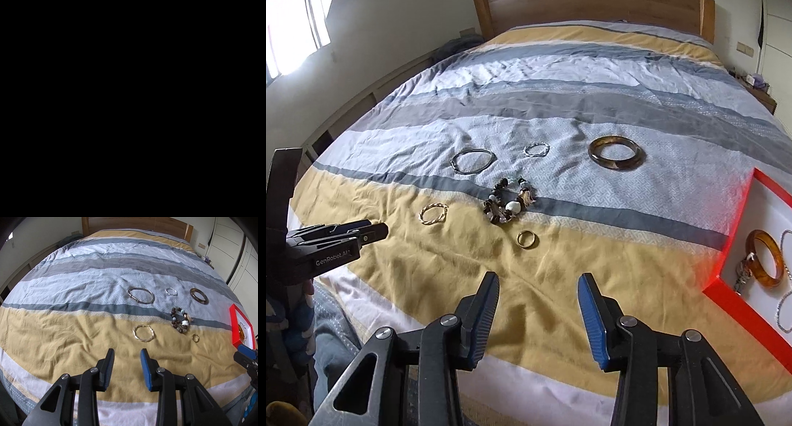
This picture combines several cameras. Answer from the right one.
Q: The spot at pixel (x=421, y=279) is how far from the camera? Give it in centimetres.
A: approximately 22 cm
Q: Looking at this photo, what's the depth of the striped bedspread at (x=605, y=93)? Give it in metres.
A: approximately 0.44 m
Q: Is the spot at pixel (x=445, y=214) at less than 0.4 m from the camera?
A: yep
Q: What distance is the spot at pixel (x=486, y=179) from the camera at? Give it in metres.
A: approximately 0.31 m
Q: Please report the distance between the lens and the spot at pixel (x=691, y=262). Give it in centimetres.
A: approximately 18 cm
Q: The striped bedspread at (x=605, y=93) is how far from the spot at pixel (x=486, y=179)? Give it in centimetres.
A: approximately 35 cm
